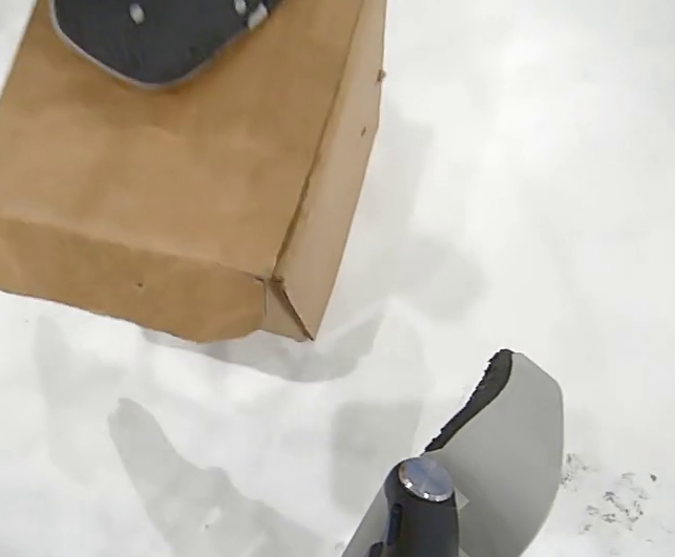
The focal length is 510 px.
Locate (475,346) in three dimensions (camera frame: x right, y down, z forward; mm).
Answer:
(40, 21, 168)

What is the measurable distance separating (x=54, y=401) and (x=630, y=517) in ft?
0.630

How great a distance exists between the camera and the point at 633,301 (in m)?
0.169

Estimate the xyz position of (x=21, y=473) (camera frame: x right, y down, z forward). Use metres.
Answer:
(-0.123, 0.076, 0.167)

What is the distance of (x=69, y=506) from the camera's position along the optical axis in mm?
163

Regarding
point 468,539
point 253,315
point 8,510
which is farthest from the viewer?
point 8,510

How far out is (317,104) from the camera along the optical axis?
0.103 meters

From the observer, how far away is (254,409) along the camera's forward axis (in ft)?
0.550

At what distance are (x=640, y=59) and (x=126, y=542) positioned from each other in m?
0.233

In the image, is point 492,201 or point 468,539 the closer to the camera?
point 468,539

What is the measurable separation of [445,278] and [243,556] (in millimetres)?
112

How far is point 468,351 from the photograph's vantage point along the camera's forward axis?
168 millimetres

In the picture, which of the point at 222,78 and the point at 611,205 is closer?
the point at 222,78

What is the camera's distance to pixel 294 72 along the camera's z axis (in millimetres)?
105

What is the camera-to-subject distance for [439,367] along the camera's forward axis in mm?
168

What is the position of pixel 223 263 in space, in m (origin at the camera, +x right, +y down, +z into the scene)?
(-0.022, -0.003, 0.093)

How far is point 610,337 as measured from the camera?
0.167 metres

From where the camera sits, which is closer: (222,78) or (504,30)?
(222,78)

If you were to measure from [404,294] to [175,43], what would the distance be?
0.105 m

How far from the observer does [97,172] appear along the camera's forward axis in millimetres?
98

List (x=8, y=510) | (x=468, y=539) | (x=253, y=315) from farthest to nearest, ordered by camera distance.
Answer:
(x=8, y=510) > (x=253, y=315) > (x=468, y=539)

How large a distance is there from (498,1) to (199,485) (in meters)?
0.194
